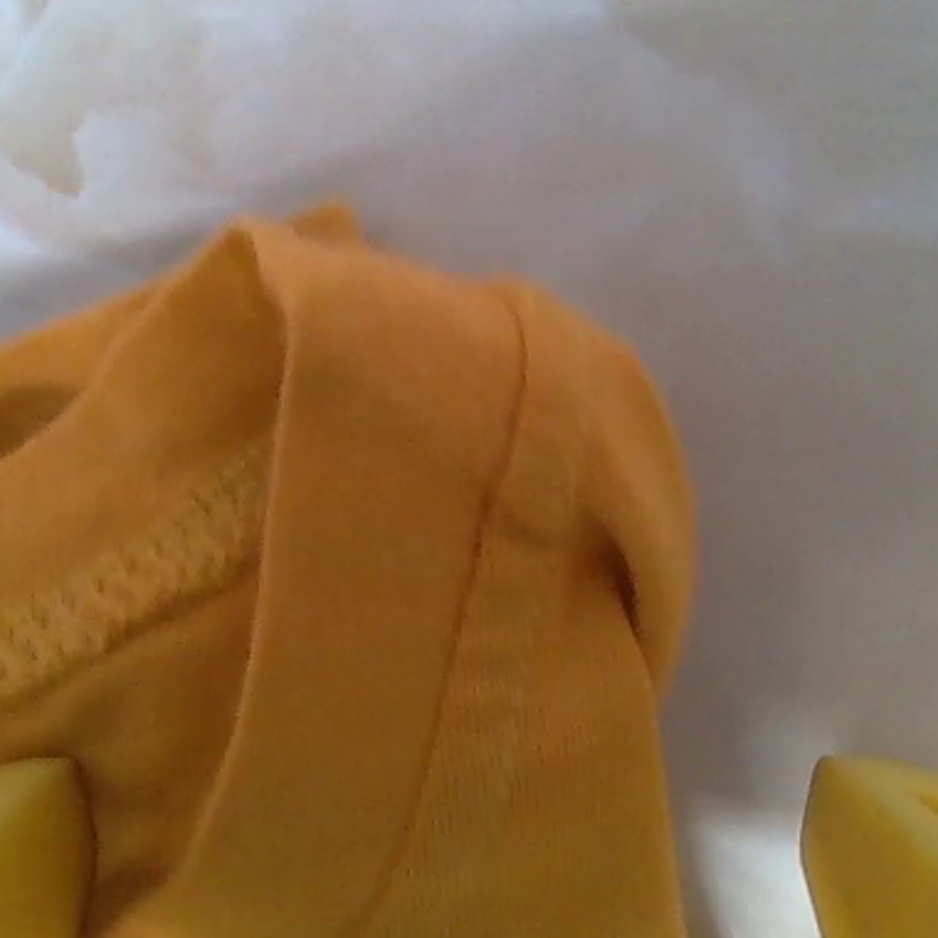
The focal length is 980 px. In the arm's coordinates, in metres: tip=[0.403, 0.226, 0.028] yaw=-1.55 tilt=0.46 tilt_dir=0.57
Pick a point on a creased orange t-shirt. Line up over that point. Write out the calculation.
Creased orange t-shirt: at (302, 539)
Going straight down, the gripper lands at: (448, 806)
Error right in the image ≈ -0.010 m
Error up in the image ≈ 0.027 m
Image right, in the arm's axes = (cos(yaw), sin(yaw)) = (cos(-1.55), sin(-1.55)) = (0.021, -1.000)
Image up, in the arm's axes = (-sin(yaw), cos(yaw)) = (1.000, 0.021)
Move = error right * image right + error up * image up = -0.010 * (0.021, -1.000) + 0.027 * (1.000, 0.021) = (0.027, 0.011) m
Target = tip + move = (0.403, 0.226) + (0.027, 0.011) = (0.430, 0.237) m
Distance to move = sqrt(0.027^2 + 0.011^2) = 0.029 m
Lined up already (within 0.02 m)? 0.029 >= 0.02, so no
